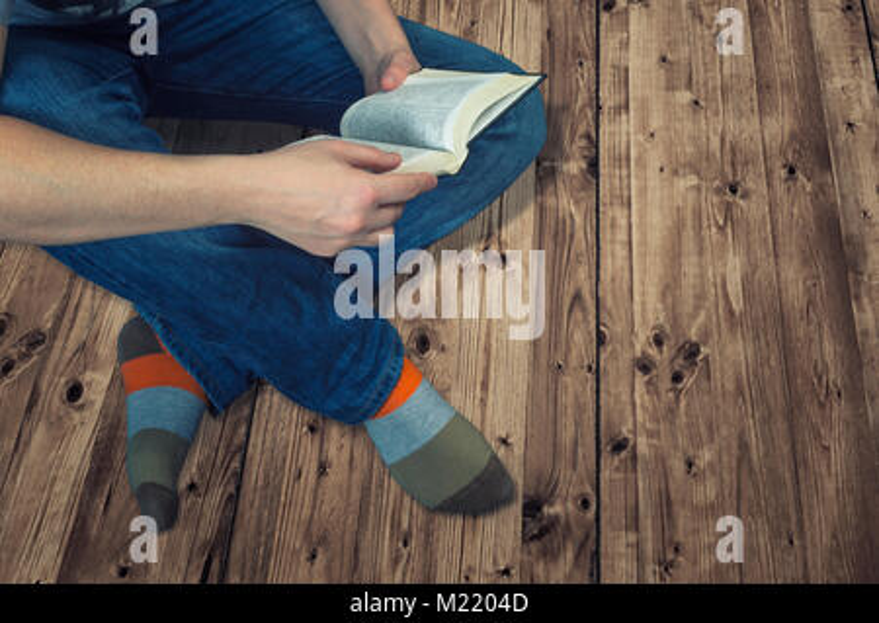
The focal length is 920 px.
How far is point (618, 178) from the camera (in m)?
1.06
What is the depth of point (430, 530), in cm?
91.1
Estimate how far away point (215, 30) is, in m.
0.89
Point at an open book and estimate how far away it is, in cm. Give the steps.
Location: (434, 116)
Edge pixels: (307, 139), (542, 81)
Span in the image = √((542 − 307)² + (139 − 81)²) = 242 px
True span ≈ 21.0 cm
Depth = focal length × true span ÷ span in the image = 920 × 21.0 ÷ 242 = 79.8 cm
